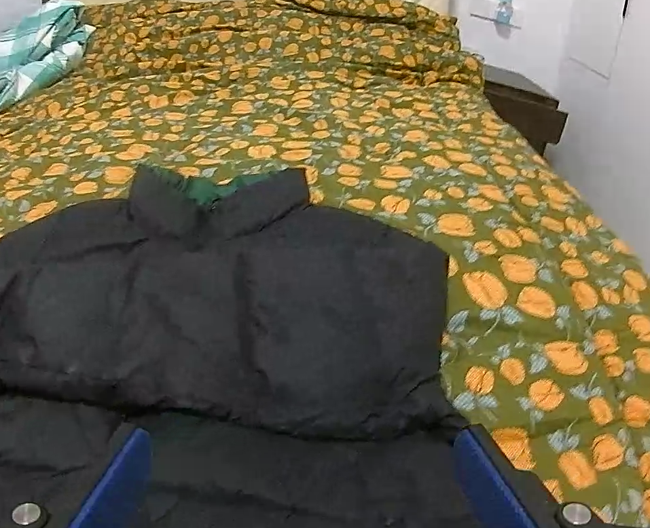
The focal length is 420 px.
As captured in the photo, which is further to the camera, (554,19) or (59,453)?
(554,19)

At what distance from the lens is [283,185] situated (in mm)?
473

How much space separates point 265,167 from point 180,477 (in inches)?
18.36

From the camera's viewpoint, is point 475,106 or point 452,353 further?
point 475,106

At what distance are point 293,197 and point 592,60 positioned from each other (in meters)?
1.634

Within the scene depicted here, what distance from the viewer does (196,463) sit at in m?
0.222

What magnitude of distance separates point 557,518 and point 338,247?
0.347 metres

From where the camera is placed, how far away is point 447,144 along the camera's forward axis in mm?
715

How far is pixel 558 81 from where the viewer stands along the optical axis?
5.232 ft

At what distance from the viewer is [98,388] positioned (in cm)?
24.7

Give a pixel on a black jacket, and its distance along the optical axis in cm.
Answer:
[240, 327], 29.6 cm

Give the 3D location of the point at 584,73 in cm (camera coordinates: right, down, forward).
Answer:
(110.4, -83.6, 139.1)

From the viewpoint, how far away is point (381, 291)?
354mm

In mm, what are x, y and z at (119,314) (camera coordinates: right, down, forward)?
(-153, 35, 283)

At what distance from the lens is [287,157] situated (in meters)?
0.630

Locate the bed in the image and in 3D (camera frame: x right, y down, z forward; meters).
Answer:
[546,218], at (0.317, -0.071, 0.537)

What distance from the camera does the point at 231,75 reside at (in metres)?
0.997

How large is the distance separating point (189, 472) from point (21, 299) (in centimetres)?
22.8

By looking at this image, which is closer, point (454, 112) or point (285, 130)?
point (285, 130)
